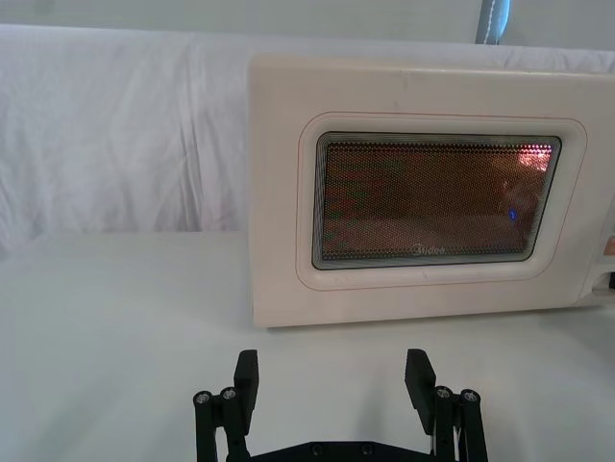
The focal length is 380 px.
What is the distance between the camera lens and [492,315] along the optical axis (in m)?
0.412

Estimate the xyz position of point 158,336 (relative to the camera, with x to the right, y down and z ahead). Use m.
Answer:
(-0.149, 0.103, 0.371)

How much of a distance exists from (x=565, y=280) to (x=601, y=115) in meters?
0.169

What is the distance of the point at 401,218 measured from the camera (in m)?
0.348

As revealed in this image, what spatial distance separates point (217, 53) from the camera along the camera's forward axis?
0.594m

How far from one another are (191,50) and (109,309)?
1.340 ft

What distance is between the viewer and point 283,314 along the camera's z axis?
35.7 centimetres

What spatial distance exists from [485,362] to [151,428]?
28.5 cm

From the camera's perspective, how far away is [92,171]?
63.0 cm

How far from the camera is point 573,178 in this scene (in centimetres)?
35.5

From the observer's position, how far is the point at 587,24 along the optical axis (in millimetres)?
872

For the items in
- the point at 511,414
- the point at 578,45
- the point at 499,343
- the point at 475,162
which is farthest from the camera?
the point at 578,45

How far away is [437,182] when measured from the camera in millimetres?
340

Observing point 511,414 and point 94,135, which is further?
point 94,135

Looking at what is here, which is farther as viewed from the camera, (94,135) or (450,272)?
(94,135)

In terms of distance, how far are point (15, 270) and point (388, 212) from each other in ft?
1.528

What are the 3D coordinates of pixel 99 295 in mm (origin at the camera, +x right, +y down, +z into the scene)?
(-242, 73, 435)
